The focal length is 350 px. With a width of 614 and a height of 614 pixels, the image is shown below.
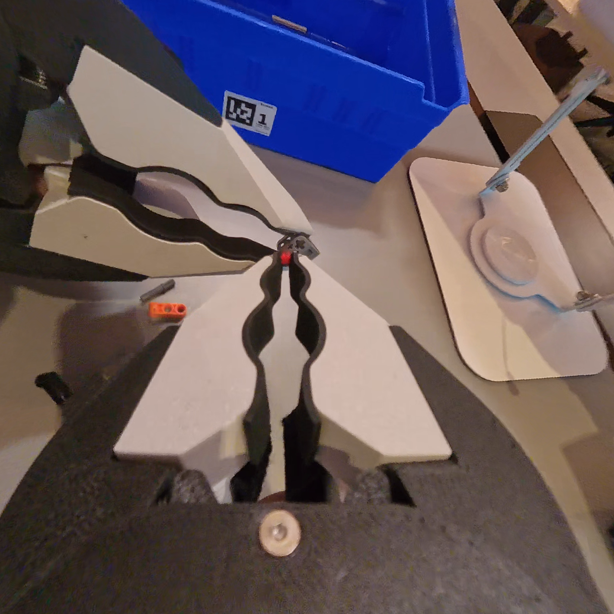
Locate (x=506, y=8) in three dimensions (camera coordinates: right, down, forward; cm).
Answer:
(117.9, -178.9, 209.2)

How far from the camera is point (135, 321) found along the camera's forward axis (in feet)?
0.70

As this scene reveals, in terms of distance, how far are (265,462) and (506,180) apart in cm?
34.5

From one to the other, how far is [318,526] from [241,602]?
1.3 centimetres

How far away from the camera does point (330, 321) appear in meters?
0.10

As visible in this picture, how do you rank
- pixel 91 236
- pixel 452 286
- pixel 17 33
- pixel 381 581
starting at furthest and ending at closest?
pixel 452 286 > pixel 91 236 > pixel 17 33 > pixel 381 581

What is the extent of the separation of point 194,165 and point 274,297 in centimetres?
5.3

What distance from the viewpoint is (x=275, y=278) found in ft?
0.40

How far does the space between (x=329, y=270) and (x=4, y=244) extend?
207mm

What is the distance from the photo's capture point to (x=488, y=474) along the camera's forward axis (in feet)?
0.21

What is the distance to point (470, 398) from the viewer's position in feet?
0.26

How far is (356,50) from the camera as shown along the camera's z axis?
38.5cm

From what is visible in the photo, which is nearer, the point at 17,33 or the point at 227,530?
the point at 227,530

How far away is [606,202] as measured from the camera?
1.484 ft

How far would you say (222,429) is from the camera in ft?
0.22

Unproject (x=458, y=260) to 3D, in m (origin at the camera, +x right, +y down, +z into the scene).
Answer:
(0.136, -0.043, 0.325)

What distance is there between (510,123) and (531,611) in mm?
534

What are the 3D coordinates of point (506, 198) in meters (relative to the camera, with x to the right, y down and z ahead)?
(0.207, -0.115, 0.377)

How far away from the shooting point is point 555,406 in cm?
30.8

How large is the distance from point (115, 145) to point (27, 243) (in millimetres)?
46

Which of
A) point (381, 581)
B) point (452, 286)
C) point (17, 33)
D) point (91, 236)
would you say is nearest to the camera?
point (381, 581)

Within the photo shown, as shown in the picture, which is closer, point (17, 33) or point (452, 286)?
point (17, 33)

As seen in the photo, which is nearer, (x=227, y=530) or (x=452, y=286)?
(x=227, y=530)
